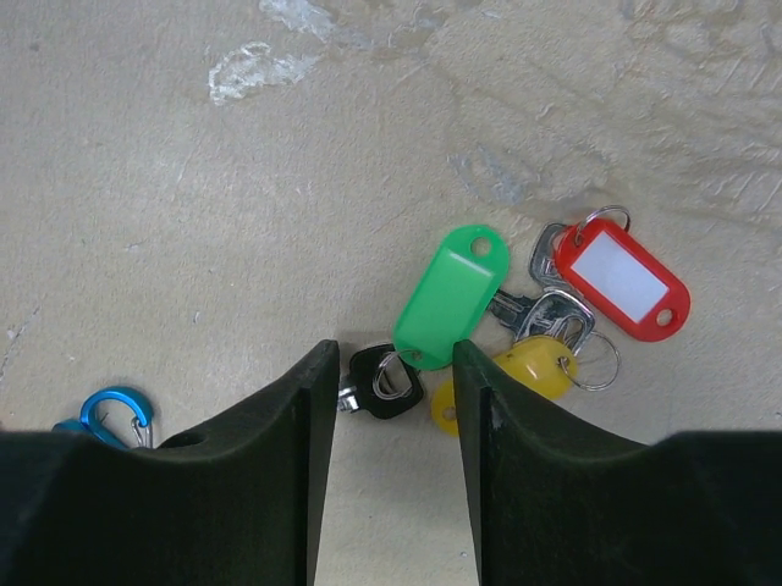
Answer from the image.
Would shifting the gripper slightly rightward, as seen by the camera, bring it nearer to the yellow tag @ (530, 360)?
Yes

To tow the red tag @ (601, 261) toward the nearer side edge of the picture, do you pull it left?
No

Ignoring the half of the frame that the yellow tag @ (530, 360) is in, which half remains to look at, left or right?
Left

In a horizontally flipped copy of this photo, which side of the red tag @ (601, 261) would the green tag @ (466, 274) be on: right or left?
Right

